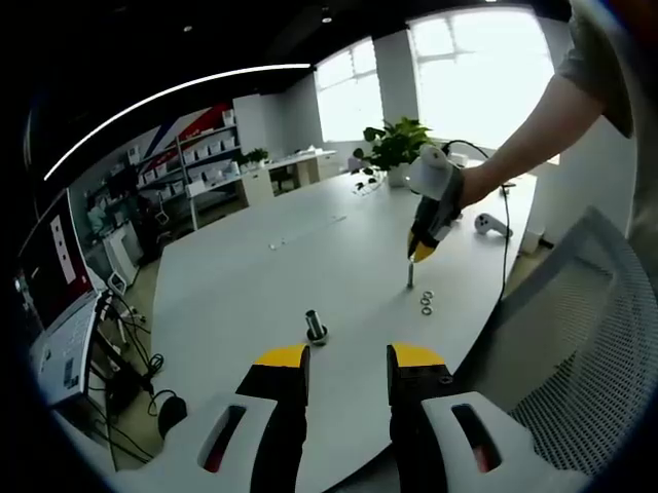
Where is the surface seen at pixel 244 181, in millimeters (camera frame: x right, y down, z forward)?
(-1382, -957, 2680)

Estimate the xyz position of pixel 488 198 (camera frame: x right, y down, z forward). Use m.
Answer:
(0.651, -0.234, 0.809)

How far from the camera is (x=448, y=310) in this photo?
36.0 cm

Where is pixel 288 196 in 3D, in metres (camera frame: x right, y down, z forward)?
(-0.309, -0.298, 1.153)

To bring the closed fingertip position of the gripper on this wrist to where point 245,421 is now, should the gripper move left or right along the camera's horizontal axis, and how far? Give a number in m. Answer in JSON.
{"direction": "left", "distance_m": 0.027}

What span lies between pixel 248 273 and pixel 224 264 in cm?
13.2

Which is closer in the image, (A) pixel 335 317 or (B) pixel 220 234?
(A) pixel 335 317

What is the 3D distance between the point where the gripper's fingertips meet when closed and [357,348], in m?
0.230

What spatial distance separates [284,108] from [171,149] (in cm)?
315.4

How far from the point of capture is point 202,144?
399.0 cm

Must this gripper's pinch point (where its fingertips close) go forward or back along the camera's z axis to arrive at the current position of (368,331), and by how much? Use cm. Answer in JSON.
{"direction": "forward", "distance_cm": 23.0}

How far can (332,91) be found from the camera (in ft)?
11.356

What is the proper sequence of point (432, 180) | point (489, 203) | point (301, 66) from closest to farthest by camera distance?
point (432, 180) → point (489, 203) → point (301, 66)

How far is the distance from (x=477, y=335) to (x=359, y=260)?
1.078 feet

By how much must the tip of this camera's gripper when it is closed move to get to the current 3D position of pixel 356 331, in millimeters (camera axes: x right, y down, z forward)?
(23, 88, 233)

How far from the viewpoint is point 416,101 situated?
2.160 meters

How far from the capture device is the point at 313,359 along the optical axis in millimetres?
316

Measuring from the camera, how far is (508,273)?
40.6 centimetres

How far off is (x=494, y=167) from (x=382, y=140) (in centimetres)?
79.7

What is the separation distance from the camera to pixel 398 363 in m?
0.089

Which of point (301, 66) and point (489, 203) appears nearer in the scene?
point (489, 203)

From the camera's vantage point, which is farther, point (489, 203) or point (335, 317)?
point (489, 203)

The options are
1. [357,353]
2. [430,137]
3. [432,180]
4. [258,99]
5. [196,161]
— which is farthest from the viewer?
[258,99]

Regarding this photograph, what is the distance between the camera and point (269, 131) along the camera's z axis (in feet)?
16.038

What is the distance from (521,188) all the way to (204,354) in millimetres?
1555

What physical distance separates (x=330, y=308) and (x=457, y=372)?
0.853 ft

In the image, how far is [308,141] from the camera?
4.643 metres
